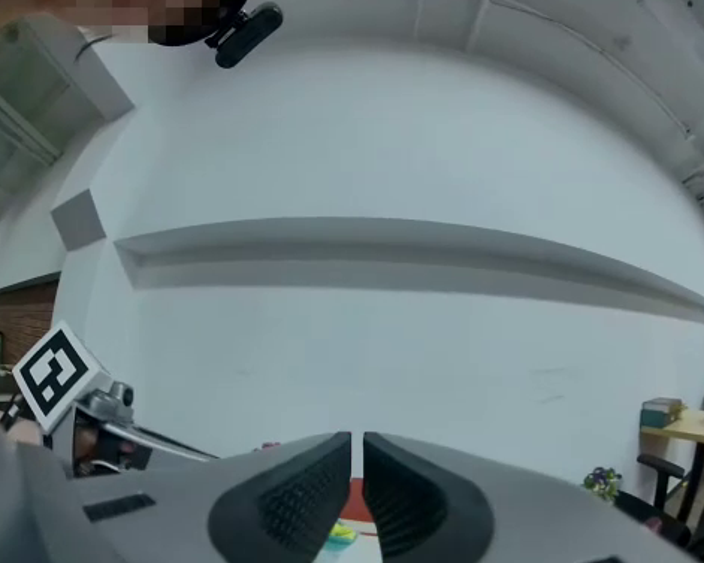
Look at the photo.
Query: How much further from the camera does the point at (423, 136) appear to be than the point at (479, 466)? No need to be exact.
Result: 691 mm
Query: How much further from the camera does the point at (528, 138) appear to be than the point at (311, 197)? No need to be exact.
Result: 135 mm
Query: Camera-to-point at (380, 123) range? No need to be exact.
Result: 774 mm
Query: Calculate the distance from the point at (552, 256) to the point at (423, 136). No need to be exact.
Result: 644 mm
